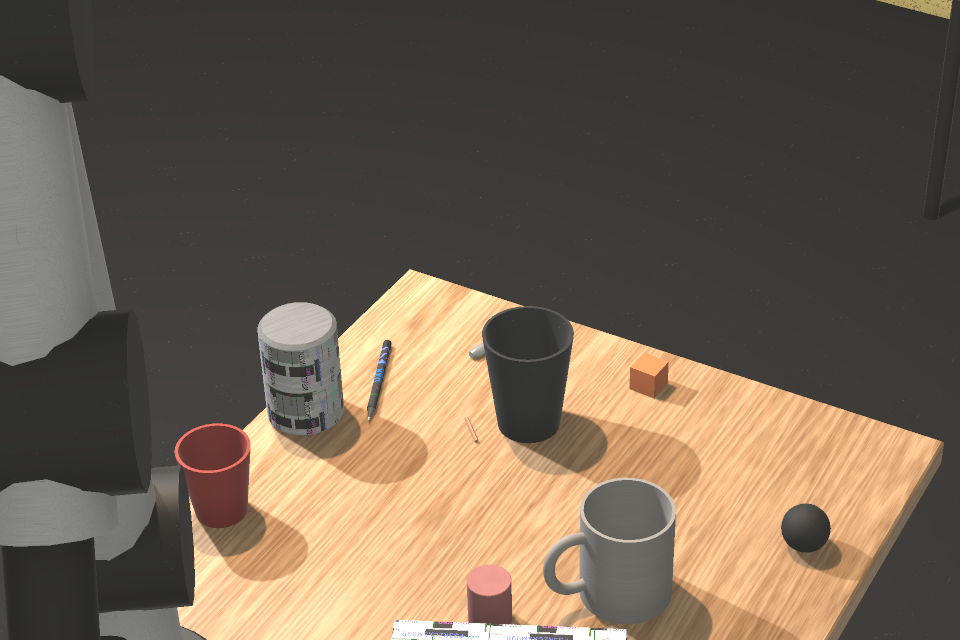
(1) What distance is the surface at (443, 297) from the camera at? Tell me briefly.
Solution: The camera is separated from the surface at (443, 297) by 1.99m.
(2) What's the camera's distance to the can located at (301, 368)? Tell me briefly.
Solution: The range from the camera to the can located at (301, 368) is 1.76m.
(3) Tell me the distance from the viewpoint to the pen located at (378, 378). Tell me briefly.
Solution: The camera is separated from the pen located at (378, 378) by 1.87m.
(4) how far away is the ball located at (805, 528) from the camera in this shot
Tell me briefly.
Solution: The depth of the ball located at (805, 528) is 1.64m.
